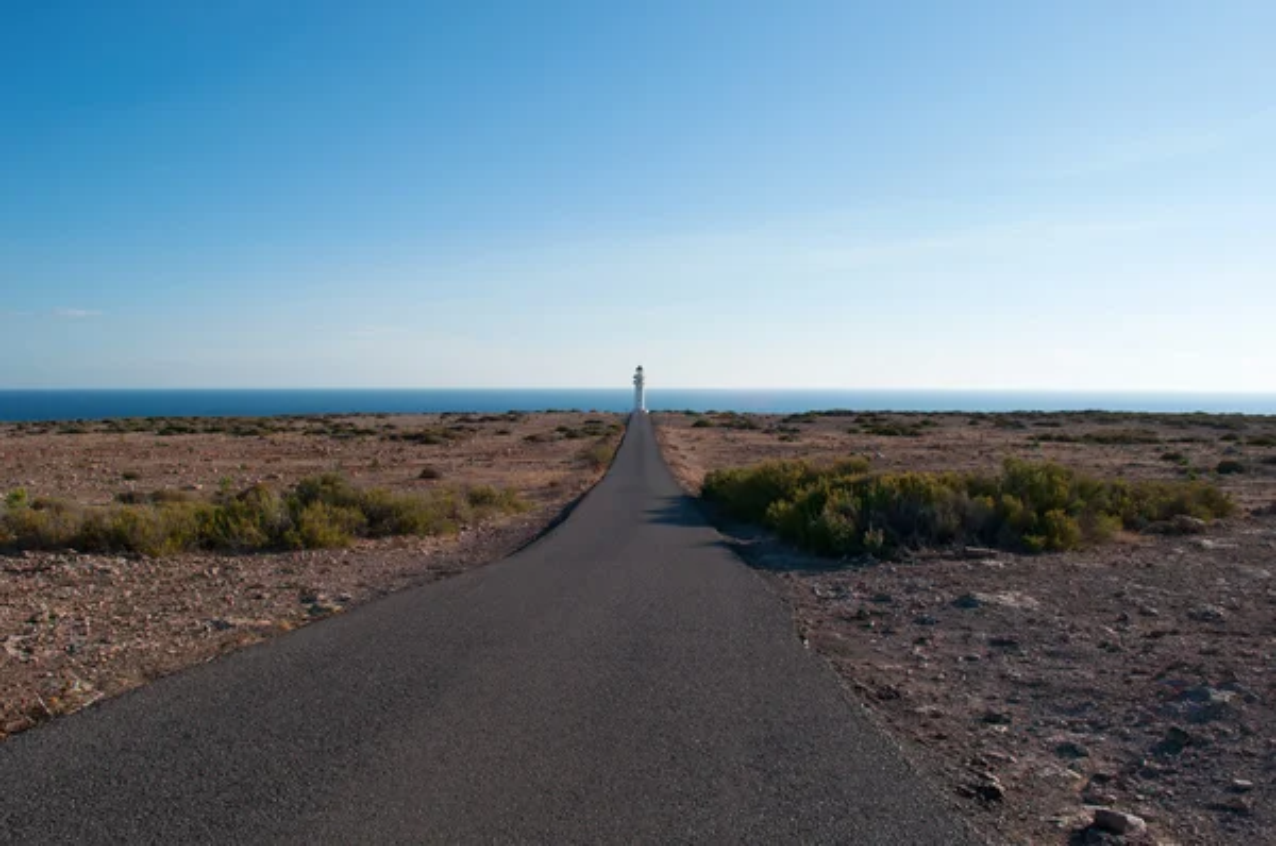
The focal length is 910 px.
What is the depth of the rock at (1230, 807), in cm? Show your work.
Edge pixels: (1206, 804), (1251, 811)
Real span ≈ 26.6 cm
Span in the image = √((1251 − 1206)² + (811 − 804)²) = 46 px
Distance from the camera = focal length × real span / span in the image = 910 × 26.6 / 46 = 526.2 cm
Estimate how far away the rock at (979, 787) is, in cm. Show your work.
Edge pixels: (958, 783), (1005, 794)
Real span ≈ 29.0 cm
Span in the image = √((1005 − 958)² + (794 − 783)²) = 48 px
Distance from the camera = focal length × real span / span in the image = 910 × 29.0 / 48 = 549.8 cm
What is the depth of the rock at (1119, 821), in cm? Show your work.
Edge pixels: (1092, 817), (1147, 827)
Real span ≈ 30.2 cm
Span in the image = √((1147 − 1092)² + (827 − 817)²) = 56 px
Distance from the camera = focal length × real span / span in the image = 910 × 30.2 / 56 = 490.8 cm
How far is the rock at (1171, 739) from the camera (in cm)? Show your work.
Edge pixels: (1157, 742), (1192, 742)
Real span ≈ 24.8 cm
Span in the image = 1192 − 1157 = 35 px
Distance from the camera = focal length × real span / span in the image = 910 × 24.8 / 35 = 644.8 cm
